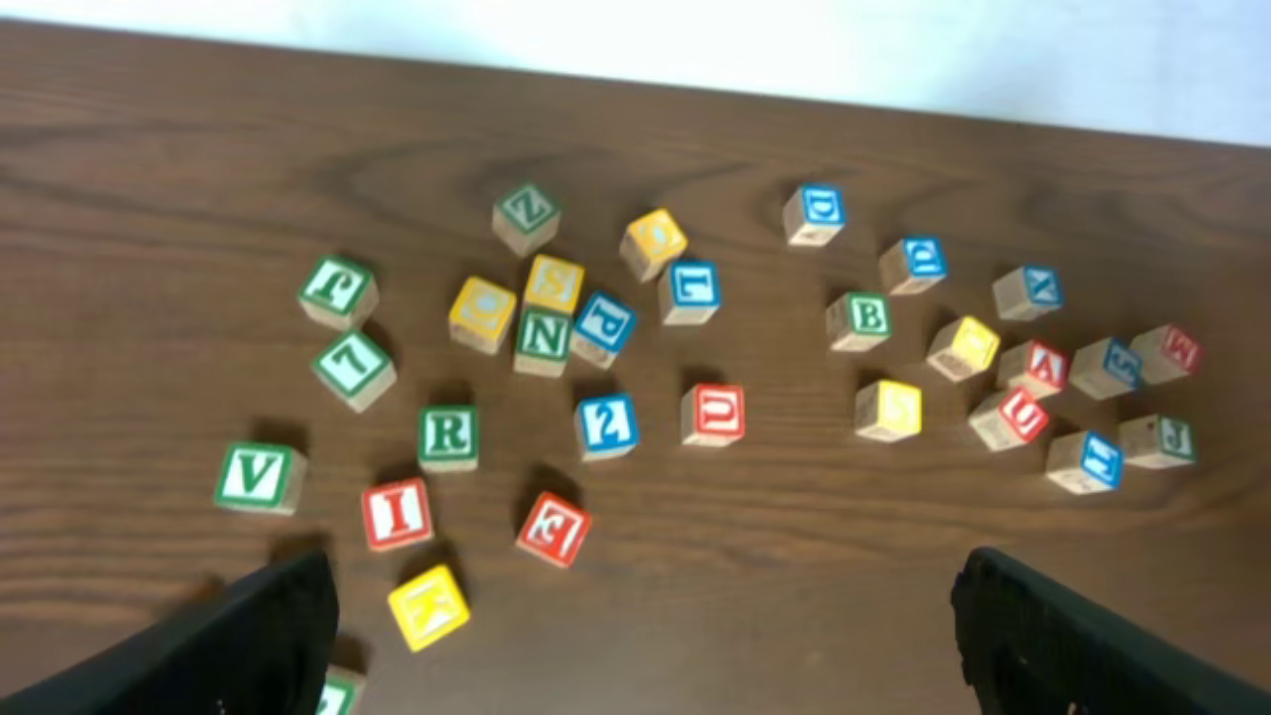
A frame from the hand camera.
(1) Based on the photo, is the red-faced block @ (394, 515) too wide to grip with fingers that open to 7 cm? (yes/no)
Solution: No.
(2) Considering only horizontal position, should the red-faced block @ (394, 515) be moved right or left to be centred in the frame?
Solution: Right.
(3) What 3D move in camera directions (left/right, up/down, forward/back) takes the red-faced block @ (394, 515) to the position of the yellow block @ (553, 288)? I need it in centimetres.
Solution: Right by 7.2 cm / up by 12.0 cm / forward by 5.8 cm.
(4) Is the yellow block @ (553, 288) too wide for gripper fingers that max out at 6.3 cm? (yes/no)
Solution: No.
